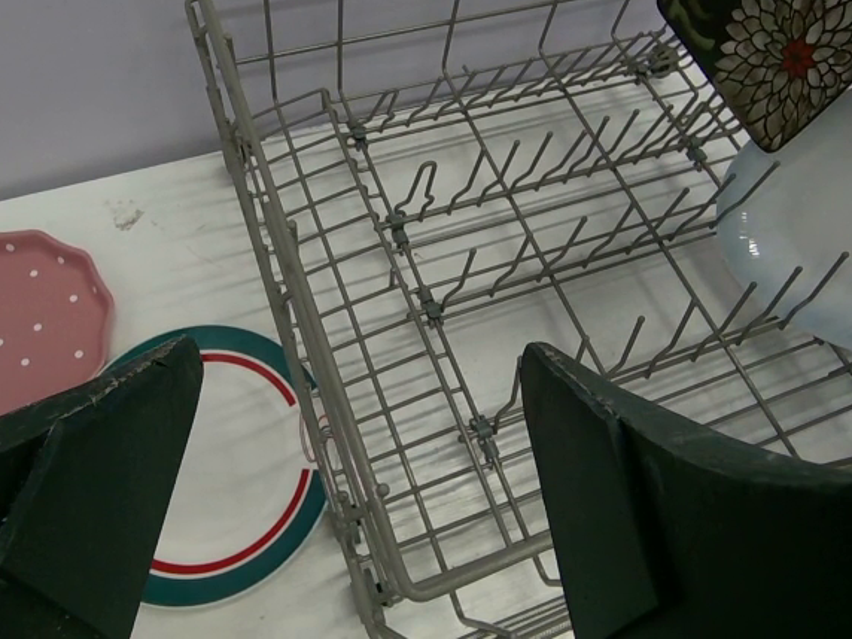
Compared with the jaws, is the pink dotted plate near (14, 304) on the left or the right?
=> Left
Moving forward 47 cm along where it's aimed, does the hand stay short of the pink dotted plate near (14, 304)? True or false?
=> False
